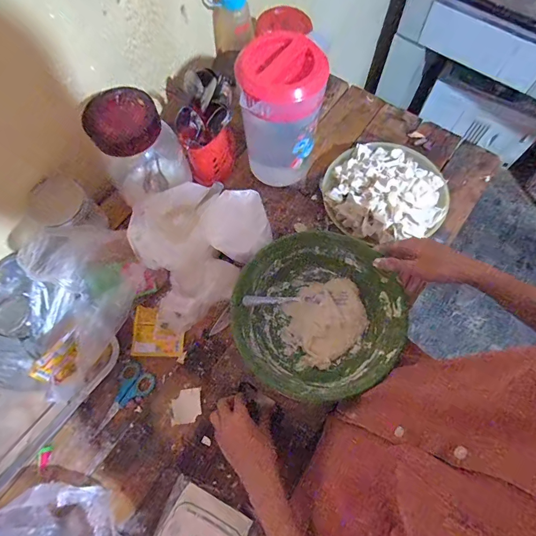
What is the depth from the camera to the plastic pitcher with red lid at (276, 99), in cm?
57.6
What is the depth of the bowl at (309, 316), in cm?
53.4
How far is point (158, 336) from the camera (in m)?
0.58
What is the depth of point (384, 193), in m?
0.58
